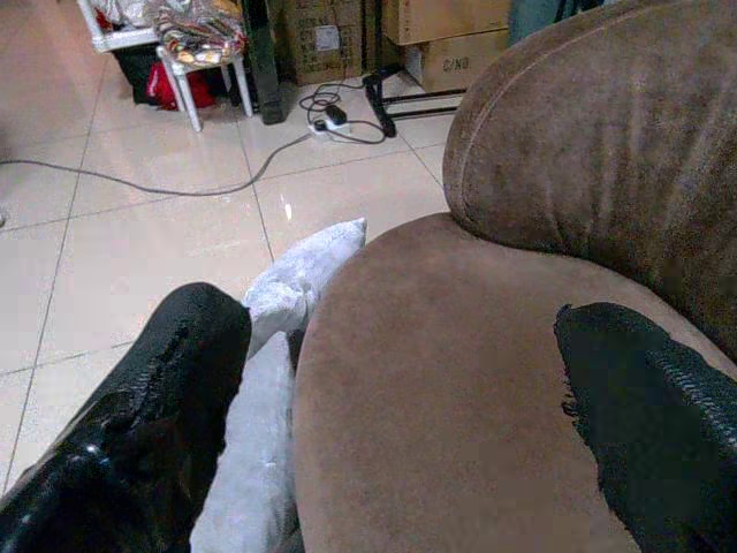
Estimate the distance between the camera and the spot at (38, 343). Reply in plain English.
Looking through the camera, the spot at (38, 343) is about 108.9 centimetres away.
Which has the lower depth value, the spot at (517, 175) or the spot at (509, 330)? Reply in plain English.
Checking the spot at (517, 175) against the spot at (509, 330), the one with less depth is the spot at (509, 330).
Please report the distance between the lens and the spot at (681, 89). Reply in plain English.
Along the camera's viewing axis, the spot at (681, 89) is 52.8 centimetres out.
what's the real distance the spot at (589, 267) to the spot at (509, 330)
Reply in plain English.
The real-world distance between the spot at (589, 267) and the spot at (509, 330) is approximately 19.4 centimetres.
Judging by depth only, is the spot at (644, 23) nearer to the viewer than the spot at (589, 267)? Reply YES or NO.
YES
